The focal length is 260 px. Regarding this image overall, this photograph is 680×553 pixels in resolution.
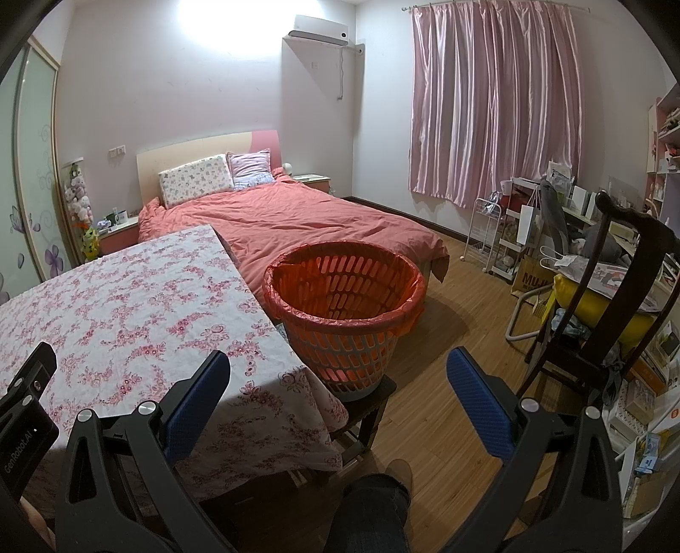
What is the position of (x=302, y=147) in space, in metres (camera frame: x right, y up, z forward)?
(-0.427, 1.485, 2.757)

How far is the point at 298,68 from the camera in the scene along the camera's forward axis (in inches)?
88.33

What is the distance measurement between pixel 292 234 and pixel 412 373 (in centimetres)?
87.0

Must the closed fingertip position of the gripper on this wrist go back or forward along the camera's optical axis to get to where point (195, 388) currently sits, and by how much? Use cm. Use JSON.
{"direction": "back", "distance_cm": 5.0}

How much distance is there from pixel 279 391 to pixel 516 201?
6.550ft

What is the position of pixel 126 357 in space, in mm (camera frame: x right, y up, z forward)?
(-277, -104, 246)

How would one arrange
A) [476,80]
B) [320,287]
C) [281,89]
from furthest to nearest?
1. [281,89]
2. [476,80]
3. [320,287]

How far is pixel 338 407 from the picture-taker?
13.00 inches

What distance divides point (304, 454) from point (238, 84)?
2.909 m

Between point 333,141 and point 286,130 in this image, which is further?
point 333,141

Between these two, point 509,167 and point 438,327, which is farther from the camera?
point 509,167

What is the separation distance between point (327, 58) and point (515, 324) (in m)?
3.335

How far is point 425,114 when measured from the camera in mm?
2207

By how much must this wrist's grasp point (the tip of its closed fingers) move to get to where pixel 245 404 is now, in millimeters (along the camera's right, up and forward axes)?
(-99, -96, 109)

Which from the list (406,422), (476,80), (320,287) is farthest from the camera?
(476,80)

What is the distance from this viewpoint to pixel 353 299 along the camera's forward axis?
2.025 feet

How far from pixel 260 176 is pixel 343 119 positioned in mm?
1422

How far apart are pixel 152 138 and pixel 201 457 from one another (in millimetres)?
2612

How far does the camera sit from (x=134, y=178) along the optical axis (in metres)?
1.755

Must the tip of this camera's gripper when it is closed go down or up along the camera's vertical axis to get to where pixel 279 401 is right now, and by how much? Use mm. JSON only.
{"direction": "down", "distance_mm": 101}

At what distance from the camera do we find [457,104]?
1.879m

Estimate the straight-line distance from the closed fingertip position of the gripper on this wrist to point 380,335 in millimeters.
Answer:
255

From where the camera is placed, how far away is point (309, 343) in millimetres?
383

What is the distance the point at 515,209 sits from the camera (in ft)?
5.174

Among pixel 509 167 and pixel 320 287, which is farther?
pixel 509 167

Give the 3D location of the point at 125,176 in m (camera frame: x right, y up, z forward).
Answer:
(-1.962, 0.922, 1.680)

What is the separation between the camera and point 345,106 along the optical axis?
9.304 feet
